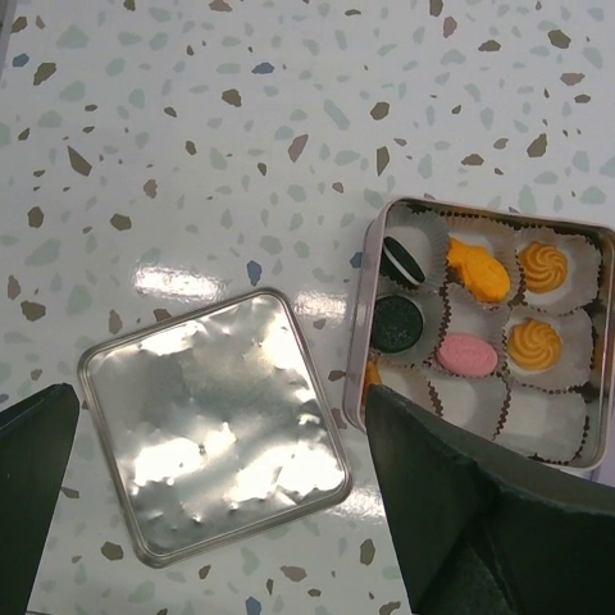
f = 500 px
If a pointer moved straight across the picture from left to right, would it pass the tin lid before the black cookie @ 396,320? Yes
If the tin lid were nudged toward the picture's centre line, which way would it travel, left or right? Right
